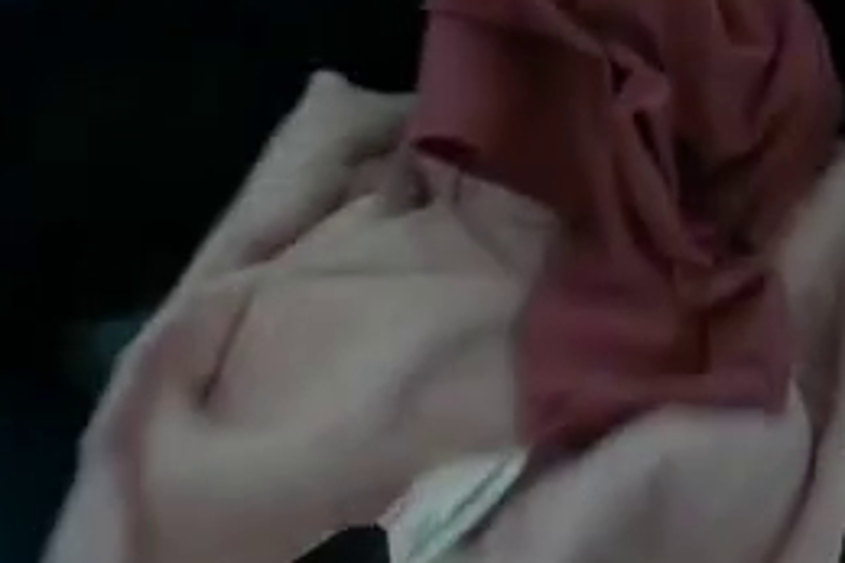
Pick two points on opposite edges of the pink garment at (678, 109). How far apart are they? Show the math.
Actual span ~ 9.6 cm
Endpoints: (470, 171), (829, 66)
Apparent span = sqrt((829 - 470)**2 + (171 - 66)**2) = 374 px
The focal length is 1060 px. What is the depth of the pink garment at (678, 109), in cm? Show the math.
Depth = focal length * actual span / apparent span = 1060 * 9.6 / 374 = 27.2 cm
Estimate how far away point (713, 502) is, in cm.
22.1
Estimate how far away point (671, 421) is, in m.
0.223
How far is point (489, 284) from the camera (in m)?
0.255
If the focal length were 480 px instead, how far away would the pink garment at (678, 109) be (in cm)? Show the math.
Depth = focal length * actual span / apparent span = 480 * 9.6 / 374 = 12.3 cm
